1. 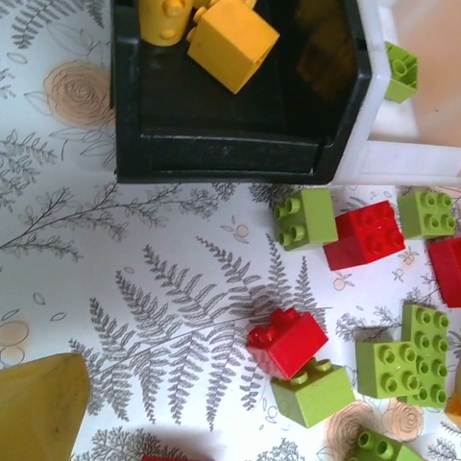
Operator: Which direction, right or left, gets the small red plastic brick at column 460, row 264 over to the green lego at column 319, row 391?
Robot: Left.
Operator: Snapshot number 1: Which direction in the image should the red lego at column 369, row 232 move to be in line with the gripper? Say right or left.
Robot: Left.
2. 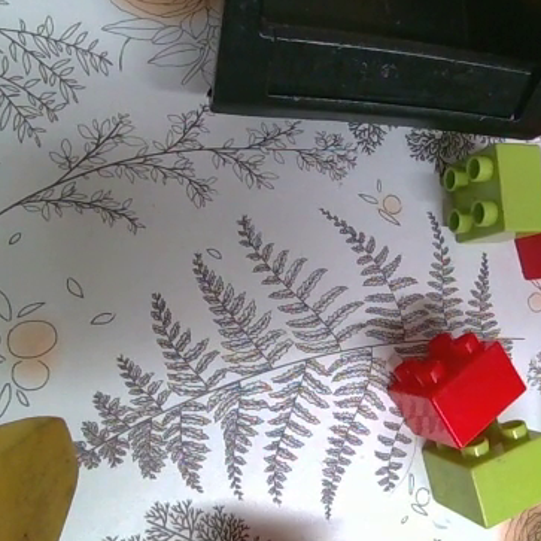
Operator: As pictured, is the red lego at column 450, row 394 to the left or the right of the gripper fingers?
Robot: Right.
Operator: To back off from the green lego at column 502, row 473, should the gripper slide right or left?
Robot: Left.
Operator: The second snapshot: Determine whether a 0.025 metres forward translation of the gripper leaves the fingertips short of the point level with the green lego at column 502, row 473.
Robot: Yes.
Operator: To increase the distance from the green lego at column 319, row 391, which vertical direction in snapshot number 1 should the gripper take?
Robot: Up.
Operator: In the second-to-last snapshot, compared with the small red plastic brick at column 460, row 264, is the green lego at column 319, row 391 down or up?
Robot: Down.
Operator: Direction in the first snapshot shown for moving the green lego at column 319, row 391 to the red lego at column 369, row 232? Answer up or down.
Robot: Up.
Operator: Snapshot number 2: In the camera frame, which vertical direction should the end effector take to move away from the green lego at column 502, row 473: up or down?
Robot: Up.
